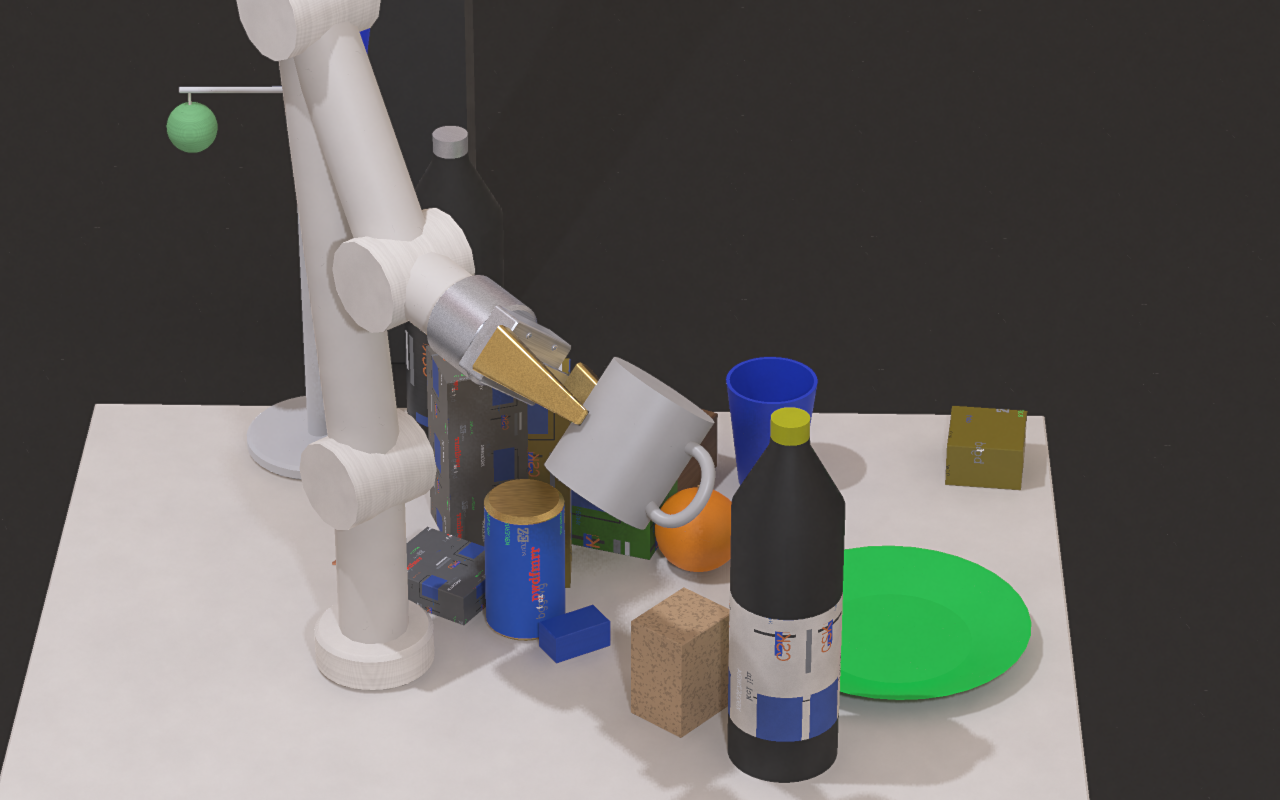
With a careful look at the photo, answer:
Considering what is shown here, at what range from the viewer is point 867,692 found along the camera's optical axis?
3.364 meters

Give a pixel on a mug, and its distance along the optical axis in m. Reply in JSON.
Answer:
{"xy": [634, 448], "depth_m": 3.007}

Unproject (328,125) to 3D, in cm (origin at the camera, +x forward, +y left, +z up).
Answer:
(316.1, 23.6, 20.8)

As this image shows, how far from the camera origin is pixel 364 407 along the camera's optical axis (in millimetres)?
3283

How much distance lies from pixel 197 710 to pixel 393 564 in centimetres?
19.9

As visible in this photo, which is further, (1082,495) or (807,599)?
(1082,495)

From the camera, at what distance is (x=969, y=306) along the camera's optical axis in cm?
527.1

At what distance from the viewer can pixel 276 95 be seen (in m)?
5.765

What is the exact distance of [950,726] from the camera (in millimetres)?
3355

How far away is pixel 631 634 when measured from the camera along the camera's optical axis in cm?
333.0

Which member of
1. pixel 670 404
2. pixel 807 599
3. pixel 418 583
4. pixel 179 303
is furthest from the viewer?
pixel 179 303

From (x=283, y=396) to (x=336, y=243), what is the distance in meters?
1.872

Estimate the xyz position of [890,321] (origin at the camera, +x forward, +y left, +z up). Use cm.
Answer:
(523.8, -31.5, 9.9)

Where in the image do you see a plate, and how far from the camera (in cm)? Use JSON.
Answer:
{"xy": [925, 623], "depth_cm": 347.4}

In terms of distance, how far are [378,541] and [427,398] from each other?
0.250 m

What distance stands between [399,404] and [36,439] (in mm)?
438

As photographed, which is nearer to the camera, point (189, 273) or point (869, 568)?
point (869, 568)

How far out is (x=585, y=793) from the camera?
3.278 m

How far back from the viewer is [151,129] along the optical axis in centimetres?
567.8
